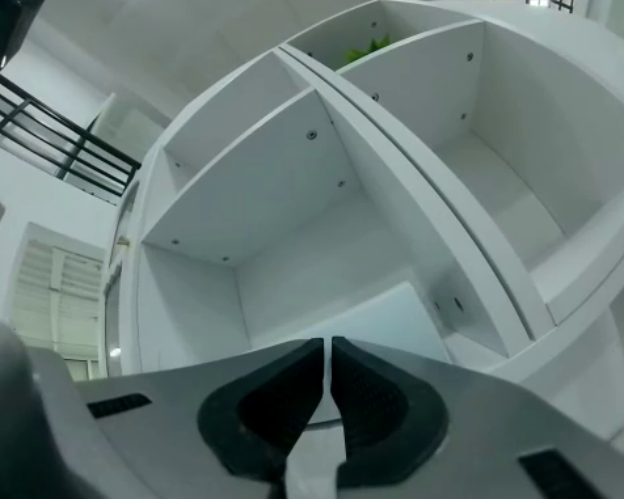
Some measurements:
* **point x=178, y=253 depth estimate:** 37.7 cm
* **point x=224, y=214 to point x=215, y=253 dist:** 12.7 cm
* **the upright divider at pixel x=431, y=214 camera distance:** 10.7 cm
